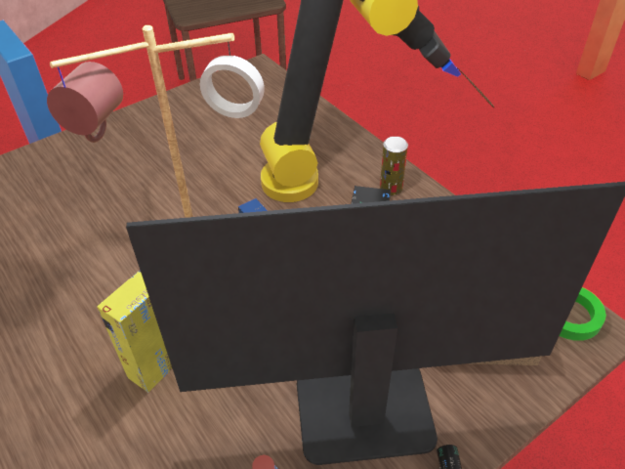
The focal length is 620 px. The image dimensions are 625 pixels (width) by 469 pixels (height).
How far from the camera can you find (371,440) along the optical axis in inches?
39.78

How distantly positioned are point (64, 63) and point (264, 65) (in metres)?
1.003

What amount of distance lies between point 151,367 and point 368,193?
1.992ft

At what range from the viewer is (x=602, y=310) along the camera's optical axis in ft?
3.826

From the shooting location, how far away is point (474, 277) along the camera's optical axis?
0.816 metres

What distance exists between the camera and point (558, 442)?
1654mm

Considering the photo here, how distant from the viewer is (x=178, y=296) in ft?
2.564

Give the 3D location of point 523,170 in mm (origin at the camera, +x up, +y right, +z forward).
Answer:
(248, 821, 2418)

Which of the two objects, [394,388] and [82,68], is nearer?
[82,68]

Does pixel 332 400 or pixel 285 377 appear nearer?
pixel 285 377

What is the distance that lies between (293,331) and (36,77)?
1.436m

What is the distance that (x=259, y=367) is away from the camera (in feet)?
3.013

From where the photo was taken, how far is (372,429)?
1023 mm

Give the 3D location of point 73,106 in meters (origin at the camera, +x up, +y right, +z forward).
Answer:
(0.188, -0.351, 0.917)

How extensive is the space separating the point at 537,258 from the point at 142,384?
68.5 cm

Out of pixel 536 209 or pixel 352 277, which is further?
pixel 352 277

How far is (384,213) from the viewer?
0.713 m
